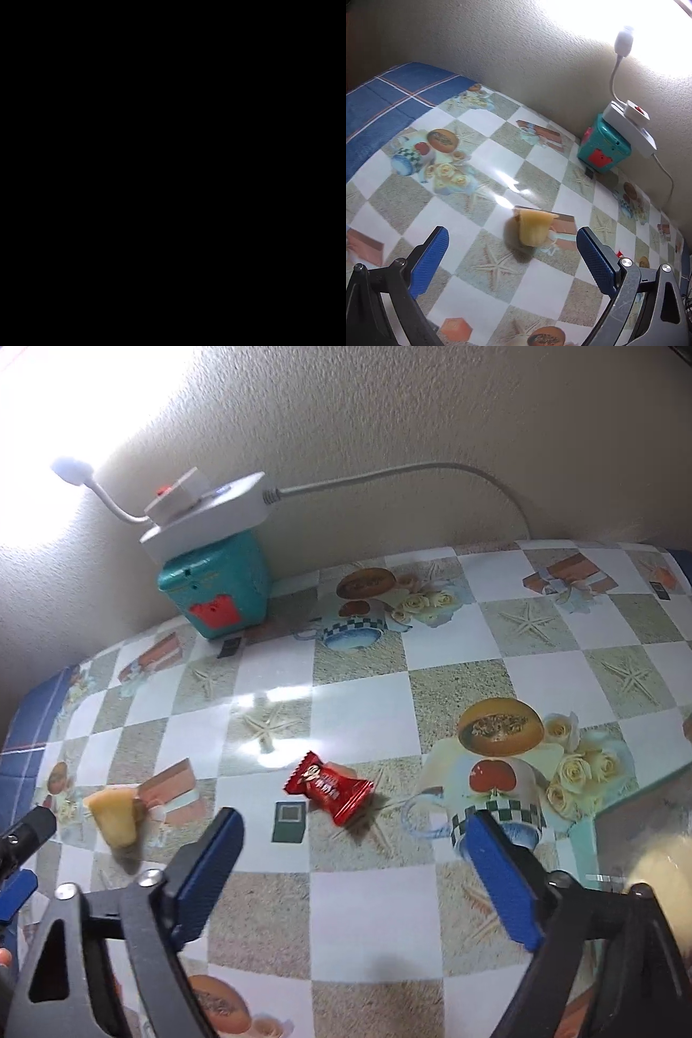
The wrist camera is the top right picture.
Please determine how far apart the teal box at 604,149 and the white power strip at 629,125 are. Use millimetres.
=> 64
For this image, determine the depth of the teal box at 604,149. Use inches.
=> 10.1
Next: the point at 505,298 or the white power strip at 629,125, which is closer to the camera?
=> point at 505,298
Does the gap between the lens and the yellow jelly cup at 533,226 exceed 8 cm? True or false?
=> True.
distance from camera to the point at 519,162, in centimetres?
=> 24.1
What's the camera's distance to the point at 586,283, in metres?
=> 0.166
